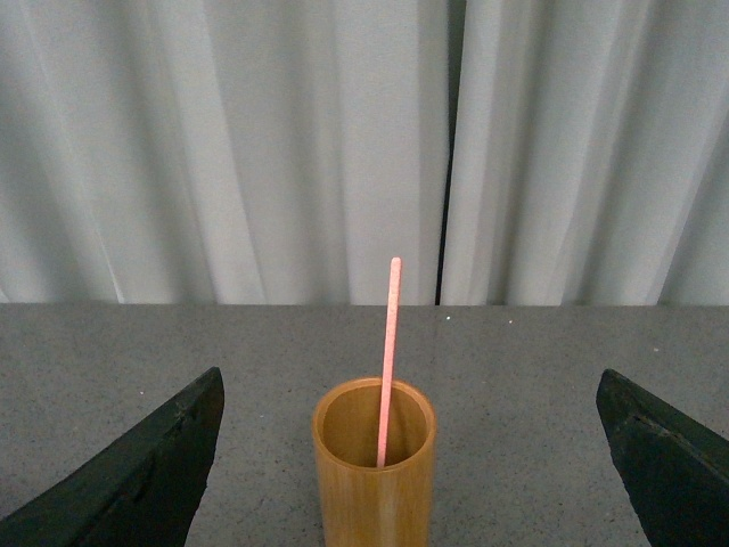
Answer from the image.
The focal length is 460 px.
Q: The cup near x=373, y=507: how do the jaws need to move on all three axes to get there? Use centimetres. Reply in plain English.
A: The gripper-frame move from the fingertips to the cup is 0.4 centimeters to the left, 18.5 centimeters down and 9.0 centimeters forward.
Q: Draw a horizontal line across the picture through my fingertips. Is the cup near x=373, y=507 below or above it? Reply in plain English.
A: The cup near x=373, y=507 appears below the fingertips in the picture.
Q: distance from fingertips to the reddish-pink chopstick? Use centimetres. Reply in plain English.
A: Right now, the reddish-pink chopstick is 21.2 centimeters from the gripper tips.
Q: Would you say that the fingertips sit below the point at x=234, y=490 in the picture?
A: No.
